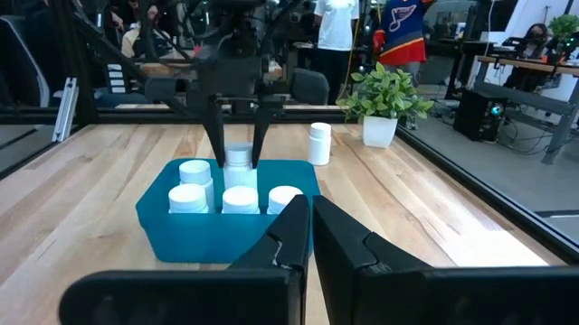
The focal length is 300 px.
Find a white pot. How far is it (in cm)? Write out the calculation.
Pixel: (378, 126)
Endpoints: (362, 130), (394, 134)
Apparent size = sqrt((394 - 362)^2 + (134 - 130)^2) = 32 px
True size ≈ 6.4 cm
Distance = focal length * true size / apparent size = 300 * 6.4 / 32 = 60.0 cm
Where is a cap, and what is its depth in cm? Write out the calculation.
Pixel: (282, 193)
Endpoints: (268, 207), (292, 187)
Apparent size = sqrt((292 - 268)^2 + (207 - 187)^2) = 31 px
True size ≈ 3.4 cm
Distance = focal length * true size / apparent size = 300 * 3.4 / 31 = 32.9 cm
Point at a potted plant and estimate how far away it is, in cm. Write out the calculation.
Pixel: (384, 99)
Endpoints: (358, 119), (410, 79)
Apparent size = sqrt((410 - 358)^2 + (119 - 79)^2) = 66 px
True size ≈ 12.8 cm
Distance = focal length * true size / apparent size = 300 * 12.8 / 66 = 58.2 cm
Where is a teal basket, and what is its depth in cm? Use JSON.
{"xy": [192, 237], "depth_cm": 28.4}
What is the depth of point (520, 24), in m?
3.319
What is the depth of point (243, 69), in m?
0.258
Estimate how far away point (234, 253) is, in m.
0.296
